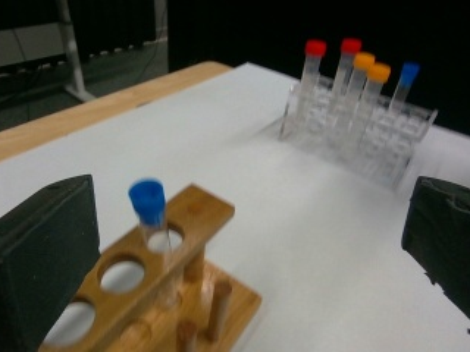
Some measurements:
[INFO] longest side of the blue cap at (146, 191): 2 centimetres
